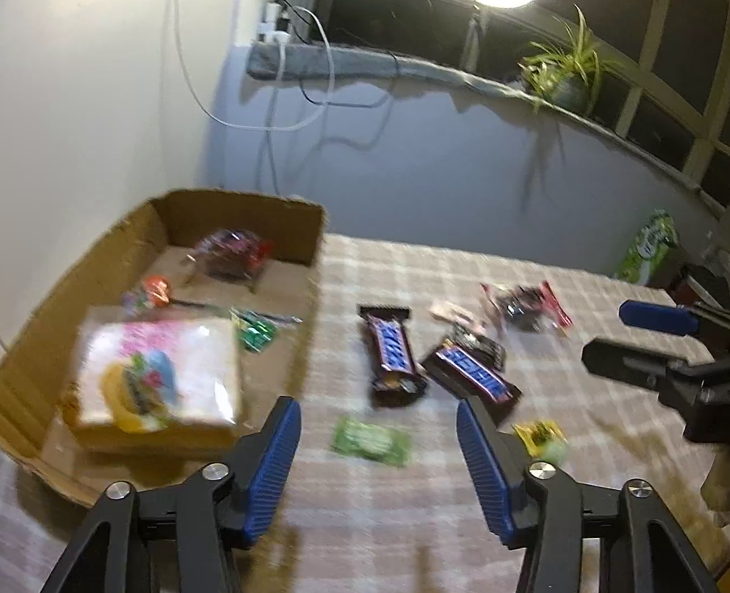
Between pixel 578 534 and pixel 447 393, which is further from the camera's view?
pixel 447 393

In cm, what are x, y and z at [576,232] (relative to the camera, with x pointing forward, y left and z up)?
(81.8, -57.2, 18.3)

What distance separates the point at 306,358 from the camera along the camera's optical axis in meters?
0.241

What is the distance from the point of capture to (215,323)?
202mm

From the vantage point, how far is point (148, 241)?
272mm

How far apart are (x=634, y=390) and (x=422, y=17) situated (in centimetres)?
101.1

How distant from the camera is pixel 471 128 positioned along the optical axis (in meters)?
0.664

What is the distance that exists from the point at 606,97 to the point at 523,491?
5.280 ft

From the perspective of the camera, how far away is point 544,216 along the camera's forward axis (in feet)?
2.601

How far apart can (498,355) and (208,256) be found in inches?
9.93

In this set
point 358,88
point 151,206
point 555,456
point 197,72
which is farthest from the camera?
point 358,88

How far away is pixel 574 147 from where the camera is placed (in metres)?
0.673

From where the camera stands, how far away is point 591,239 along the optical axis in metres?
0.831

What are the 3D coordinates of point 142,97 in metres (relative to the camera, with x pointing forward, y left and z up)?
(0.310, 0.274, 0.246)

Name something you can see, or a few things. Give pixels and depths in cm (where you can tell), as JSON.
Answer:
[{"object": "red-and-dark wrapped snack", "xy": [528, 302], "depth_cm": 29.7}, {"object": "packaged bread", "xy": [139, 396], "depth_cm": 13.4}, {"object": "green candy", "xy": [371, 440], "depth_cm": 19.7}, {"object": "bread pack", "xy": [158, 367], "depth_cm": 14.6}, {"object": "pink packet", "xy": [454, 313], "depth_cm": 29.9}, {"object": "cardboard box", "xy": [23, 356]}]

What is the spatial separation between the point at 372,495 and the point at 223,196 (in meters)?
0.264

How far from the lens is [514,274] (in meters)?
0.377

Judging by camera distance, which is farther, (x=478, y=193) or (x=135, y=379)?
(x=478, y=193)
